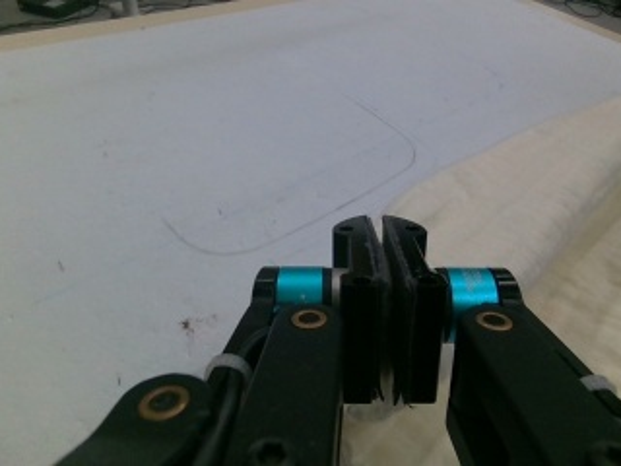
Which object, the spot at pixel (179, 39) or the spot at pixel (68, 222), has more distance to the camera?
The spot at pixel (179, 39)

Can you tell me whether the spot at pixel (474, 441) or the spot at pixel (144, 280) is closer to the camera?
The spot at pixel (474, 441)

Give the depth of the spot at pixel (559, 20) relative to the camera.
About 17.3 in

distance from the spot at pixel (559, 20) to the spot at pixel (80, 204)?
About 19.6 in

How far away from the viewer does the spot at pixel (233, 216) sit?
About 7.5 in

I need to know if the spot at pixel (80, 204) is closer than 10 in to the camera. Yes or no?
Yes

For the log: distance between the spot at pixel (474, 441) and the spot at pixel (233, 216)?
About 5.6 in

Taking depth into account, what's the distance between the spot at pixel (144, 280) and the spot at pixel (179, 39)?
About 8.6 in

